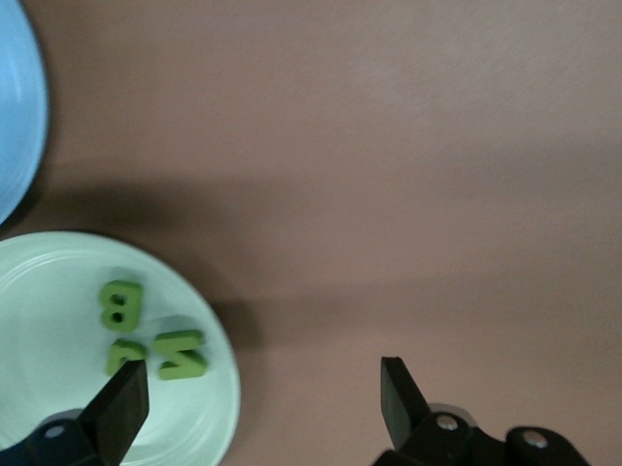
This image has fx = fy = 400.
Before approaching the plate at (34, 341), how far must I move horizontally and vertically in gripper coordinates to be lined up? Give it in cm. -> 15.8 to the left, 3.3 down
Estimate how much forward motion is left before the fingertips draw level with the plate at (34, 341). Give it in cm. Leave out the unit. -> 9.8
